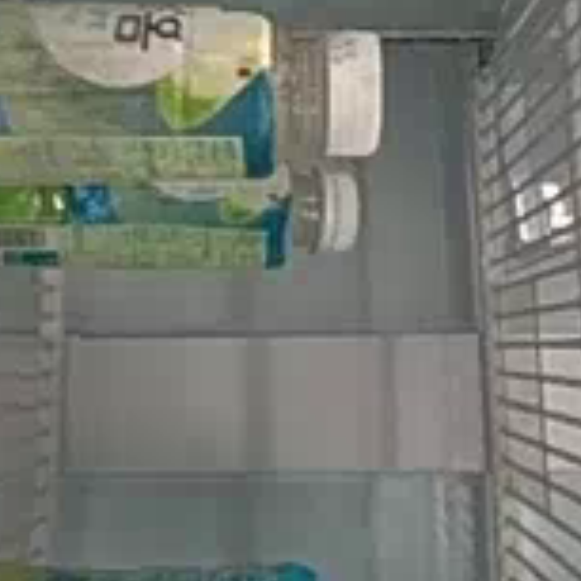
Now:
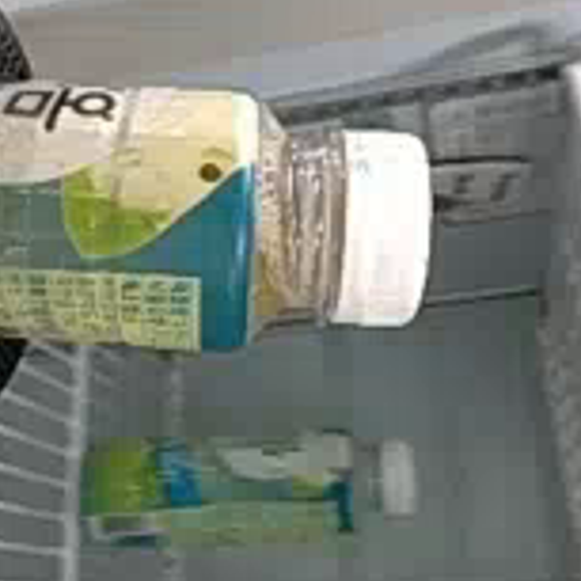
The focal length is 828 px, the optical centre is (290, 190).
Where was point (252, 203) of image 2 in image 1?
moved
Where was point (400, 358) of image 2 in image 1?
hidden
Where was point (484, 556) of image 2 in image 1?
[384, 303]
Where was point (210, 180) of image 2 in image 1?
moved
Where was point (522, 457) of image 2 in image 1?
[434, 210]
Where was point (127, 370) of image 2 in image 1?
hidden
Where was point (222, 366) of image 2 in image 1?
hidden
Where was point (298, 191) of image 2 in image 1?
moved
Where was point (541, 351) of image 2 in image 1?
[470, 104]
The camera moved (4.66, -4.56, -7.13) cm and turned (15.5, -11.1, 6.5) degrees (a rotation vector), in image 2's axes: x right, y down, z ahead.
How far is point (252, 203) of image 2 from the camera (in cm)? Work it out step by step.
Match in image 1: it moved, so can't triangulate
Estimated depth ≈ 15.3 cm
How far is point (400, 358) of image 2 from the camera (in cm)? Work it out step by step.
Match in image 1: hidden, so can't triangulate
Estimated depth ≈ 61.7 cm
